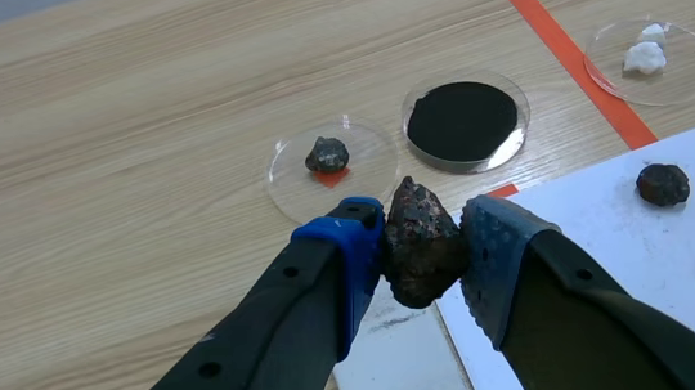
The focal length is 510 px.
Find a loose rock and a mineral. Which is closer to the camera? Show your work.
Loose rock: at (663, 183), depth: about 29.1 cm
Mineral: at (421, 238), depth: about 13.0 cm
Comparison: 13.0 < 29.1
Closer: mineral
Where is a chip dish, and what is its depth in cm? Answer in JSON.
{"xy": [684, 70], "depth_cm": 35.5}
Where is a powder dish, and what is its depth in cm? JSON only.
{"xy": [467, 121], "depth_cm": 35.1}
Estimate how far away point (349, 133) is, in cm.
36.2
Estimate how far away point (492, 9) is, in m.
0.417
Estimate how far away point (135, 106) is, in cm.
40.7
